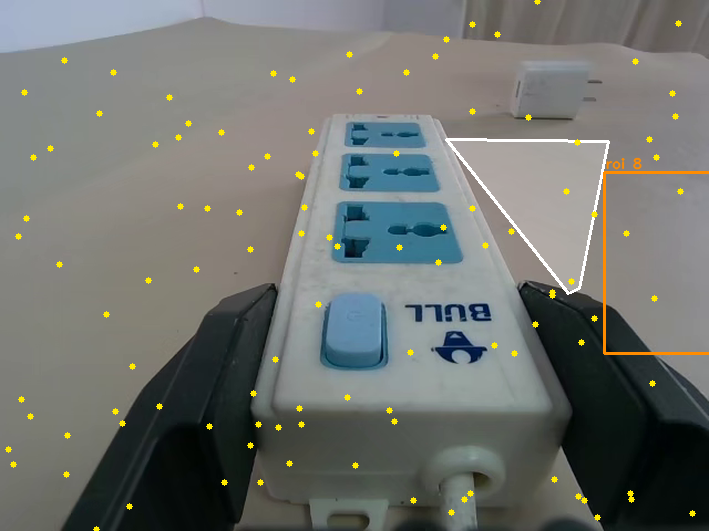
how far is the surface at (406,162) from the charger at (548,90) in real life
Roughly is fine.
20 centimeters.
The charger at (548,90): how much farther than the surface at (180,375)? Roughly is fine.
23 centimeters.
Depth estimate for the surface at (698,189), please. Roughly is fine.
23 centimeters.
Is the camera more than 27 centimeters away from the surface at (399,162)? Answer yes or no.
No.
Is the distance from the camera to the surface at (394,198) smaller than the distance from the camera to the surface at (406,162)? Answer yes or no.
Yes.
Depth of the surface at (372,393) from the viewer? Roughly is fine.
7 centimeters.
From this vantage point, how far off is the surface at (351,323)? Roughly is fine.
8 centimeters.
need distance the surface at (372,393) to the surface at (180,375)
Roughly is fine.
3 centimeters.
